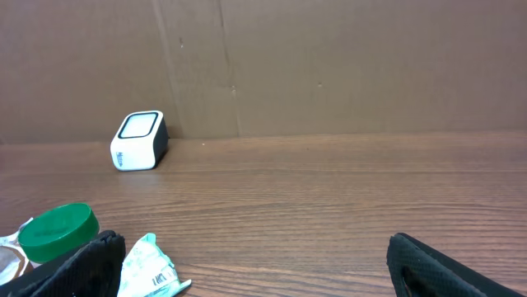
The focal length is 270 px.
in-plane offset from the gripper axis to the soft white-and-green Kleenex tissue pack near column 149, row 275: left by 11.7 centimeters / down by 16.4 centimeters
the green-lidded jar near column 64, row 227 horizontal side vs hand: left
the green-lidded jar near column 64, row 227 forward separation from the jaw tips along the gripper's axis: 14.2 centimeters
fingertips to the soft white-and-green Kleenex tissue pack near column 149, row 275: 23.7 centimeters
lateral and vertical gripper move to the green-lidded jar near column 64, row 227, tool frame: left by 20.5 centimeters / down by 11.8 centimeters
